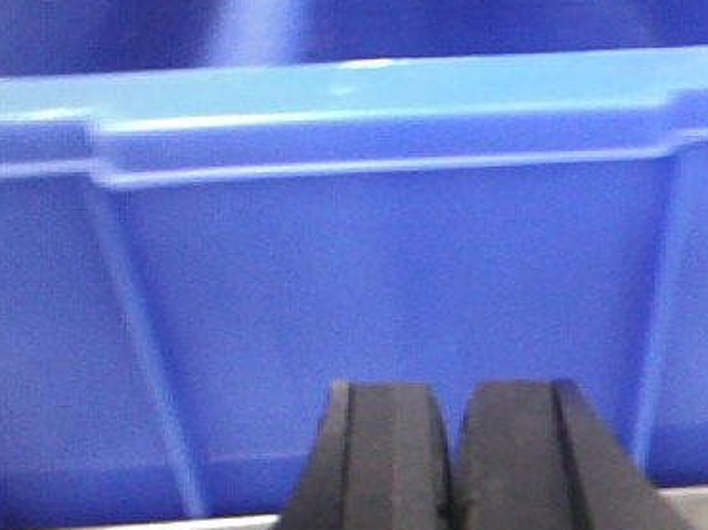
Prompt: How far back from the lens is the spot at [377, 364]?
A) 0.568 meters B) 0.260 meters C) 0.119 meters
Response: B

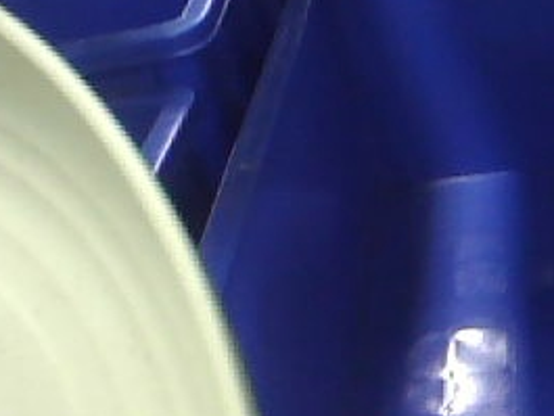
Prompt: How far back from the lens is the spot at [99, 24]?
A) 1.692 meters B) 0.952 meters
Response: B

